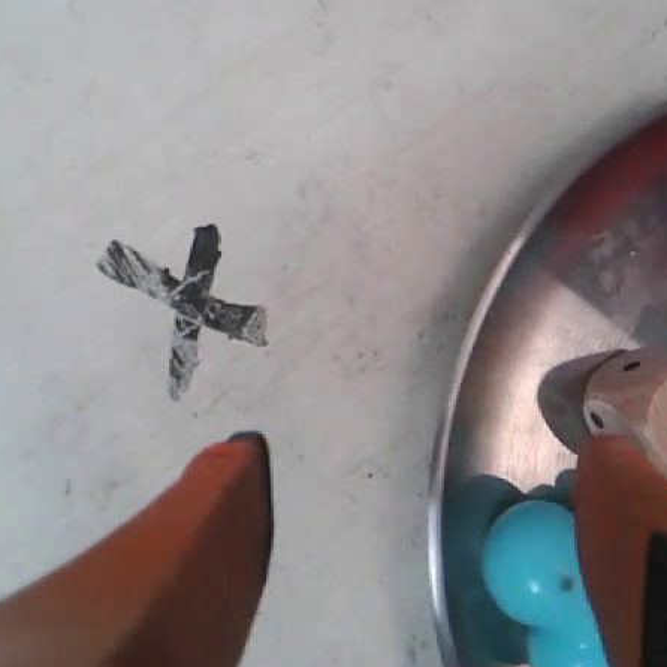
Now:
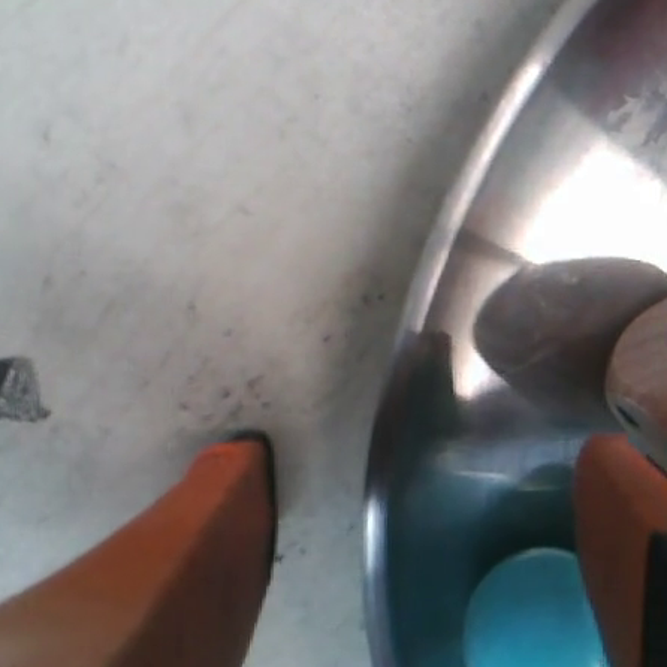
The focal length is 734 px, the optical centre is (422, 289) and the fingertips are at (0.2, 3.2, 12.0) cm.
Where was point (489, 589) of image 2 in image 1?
[502, 524]
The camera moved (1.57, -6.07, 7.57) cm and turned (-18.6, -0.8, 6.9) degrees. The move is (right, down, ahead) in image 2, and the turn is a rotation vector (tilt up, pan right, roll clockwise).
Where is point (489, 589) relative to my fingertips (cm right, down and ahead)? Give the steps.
Match in image 1: (502, 524)
Lens distortion: small
Corrected for the turn = (502, 524) rotated by (18.6, 0.8, -6.9) degrees = (521, 268)
Shift in y = 268 - 589 = -321 px
Pixels from centre = 268 - 289 = -21 px
Depth = (focal length * move down - pixels from centre * move ahead) / shift = (734 * (-6.07) - (-21) * 7.57) / (-321) = (-4455.38 - (-158.97)) / (-321) = -4296.41 / (-321) = 13.4 cm
Right of the camera = (x - centre x) * depth / focal length = (489 - 422) * 13.4 / 734 = 1.2 cm
Down from the camera = (y - centre y) * depth / focal length = (589 - 289) * 13.4 / 734 = 5.5 cm
From the fingertips = (right, down, depth) - fingertips = (1.2, 5.5, 13.4) - (0.2, 3.2, 12.0) = (1.0, 2.3, 1.4) cm
Between the fingers? no
